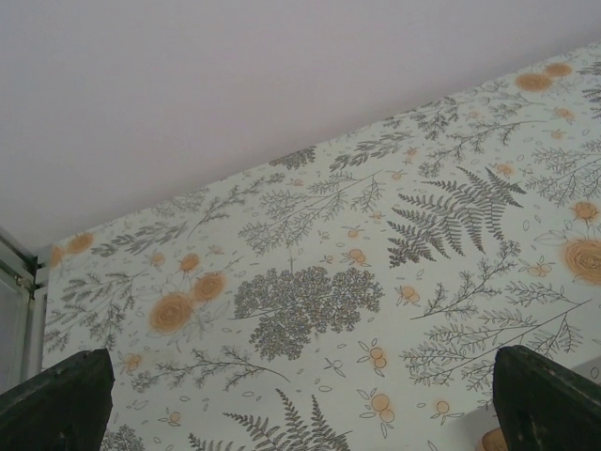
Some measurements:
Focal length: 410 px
What distance separates the surface at x=243, y=223 from the surface at x=197, y=427? 0.198 m
Report the depth value at the surface at x=399, y=177. 0.432 m
Determine whether the surface at x=55, y=103 is located at a distance greater than 0.17 m from the camera. yep
Estimate depth: the surface at x=246, y=156. 0.487 m
